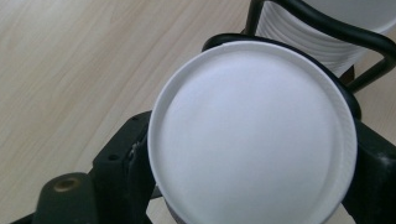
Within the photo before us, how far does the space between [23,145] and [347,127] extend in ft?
0.824

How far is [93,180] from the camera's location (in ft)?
0.223

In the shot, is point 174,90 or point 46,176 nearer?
point 174,90

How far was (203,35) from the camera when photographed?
250 mm

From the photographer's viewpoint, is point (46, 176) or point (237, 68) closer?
point (237, 68)

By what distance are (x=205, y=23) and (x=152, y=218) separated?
0.176 m

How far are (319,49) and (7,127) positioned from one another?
0.834 ft

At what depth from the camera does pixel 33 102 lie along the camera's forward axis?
244mm

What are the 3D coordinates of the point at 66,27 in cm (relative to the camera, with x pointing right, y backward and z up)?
(-12.5, -26.2, 8.0)

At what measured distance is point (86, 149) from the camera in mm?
230

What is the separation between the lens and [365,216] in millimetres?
68

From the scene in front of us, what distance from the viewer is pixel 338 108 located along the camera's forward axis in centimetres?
6.9

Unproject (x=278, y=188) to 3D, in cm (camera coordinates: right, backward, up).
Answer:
(2.0, -6.6, -1.9)

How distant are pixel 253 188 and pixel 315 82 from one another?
33mm

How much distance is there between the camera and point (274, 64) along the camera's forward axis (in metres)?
0.073

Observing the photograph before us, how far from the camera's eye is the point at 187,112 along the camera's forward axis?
0.075 meters

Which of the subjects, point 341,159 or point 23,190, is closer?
point 341,159

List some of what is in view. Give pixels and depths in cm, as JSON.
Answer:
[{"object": "top cup", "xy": [252, 149], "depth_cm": 6.9}]
